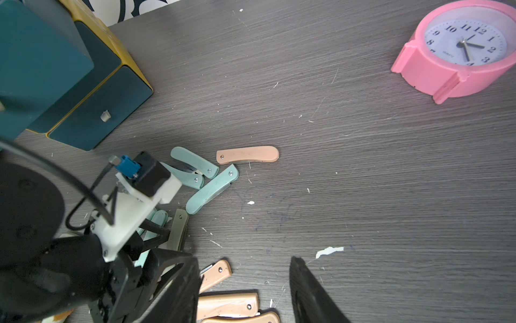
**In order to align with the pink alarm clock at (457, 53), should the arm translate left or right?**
right

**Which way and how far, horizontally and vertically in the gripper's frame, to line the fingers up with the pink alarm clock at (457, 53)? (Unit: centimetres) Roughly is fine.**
right by 23 and up by 10

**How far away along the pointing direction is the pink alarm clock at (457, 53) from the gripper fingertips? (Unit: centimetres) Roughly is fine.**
17

